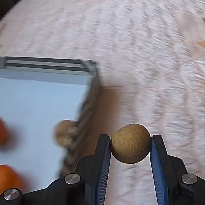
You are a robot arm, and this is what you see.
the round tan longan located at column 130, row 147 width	2.3 centimeters
